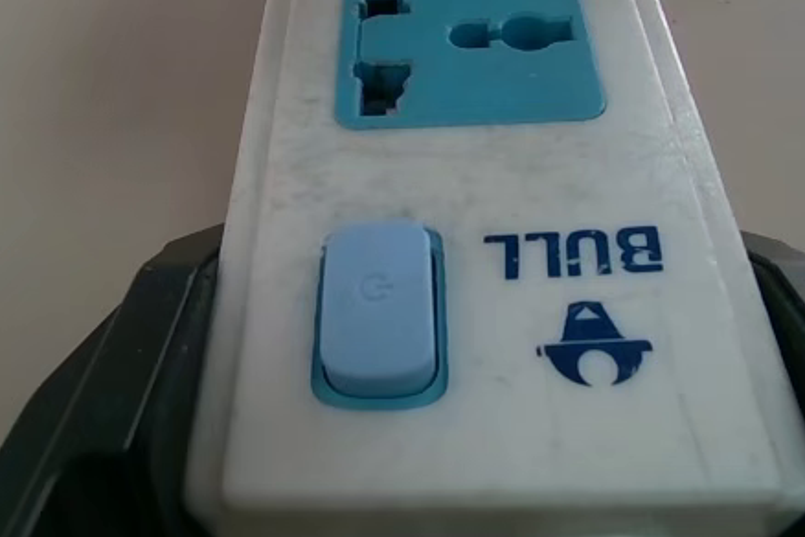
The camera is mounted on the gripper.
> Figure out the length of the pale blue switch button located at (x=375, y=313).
I make the pale blue switch button located at (x=375, y=313) about 18 mm.
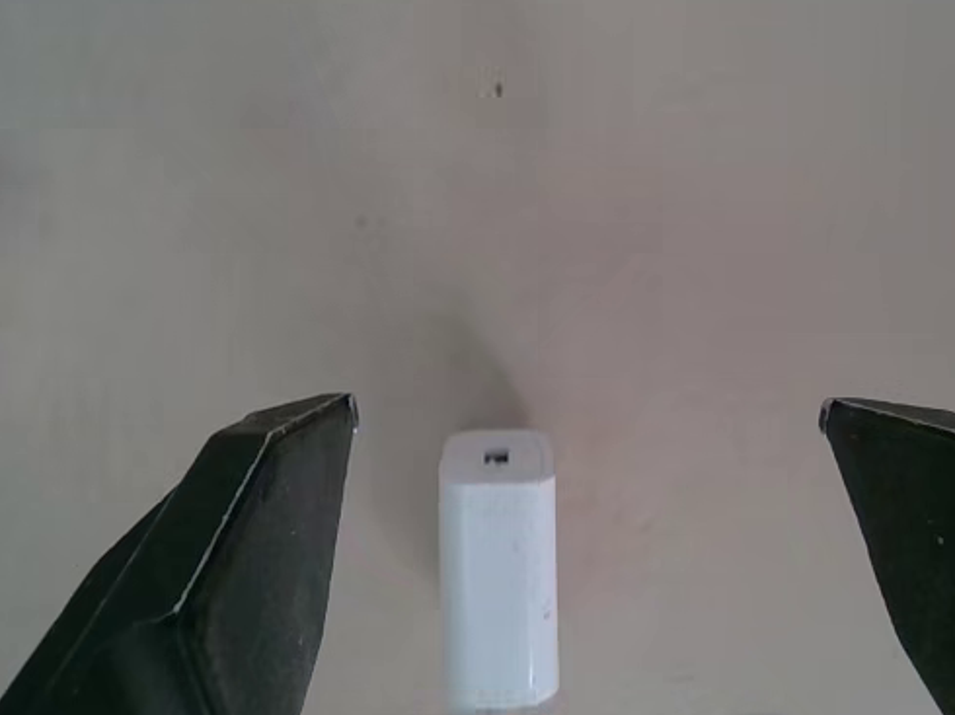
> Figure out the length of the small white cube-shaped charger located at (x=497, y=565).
I make the small white cube-shaped charger located at (x=497, y=565) about 49 mm.
